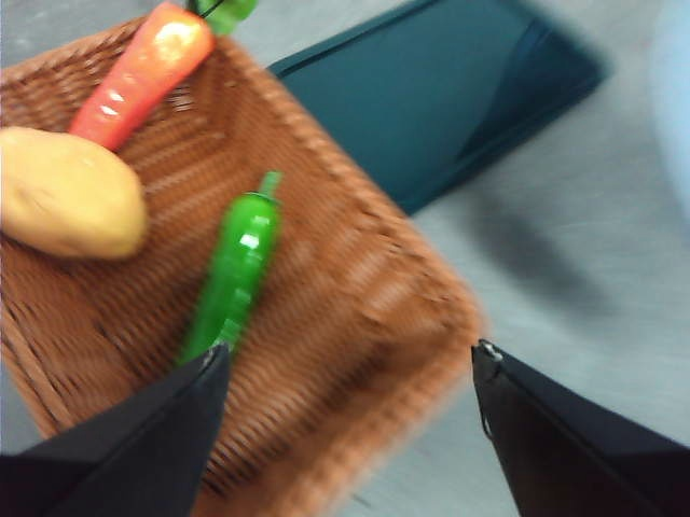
Tell me which way, left or right, the TCP should go for the carrot at column 141, row 70.
Answer: Left.
Which direction and how far sideways to align the fingertips with the round yellow fruit at column 66, row 204 in inches? No need to be exact. Spell it out.
Answer: Six inches to the left.
left or right for the glossy green pepper at column 232, row 276
Answer: Left.
How far does the wicker basket at column 356, row 268 sit from the gripper fingertips in inches? No need to be exact. Spell it out.
Answer: Seven inches.
find the forward offset of the glossy green pepper at column 232, row 276 from the fingertips along the approach axis
In inches, please. No need to be exact. Spell it out.
Answer: Six inches.
How far does the hand need to go straight ahead to be even with the carrot at column 141, row 70 in inches? No need to be exact. Spell it out.
Answer: Nine inches.
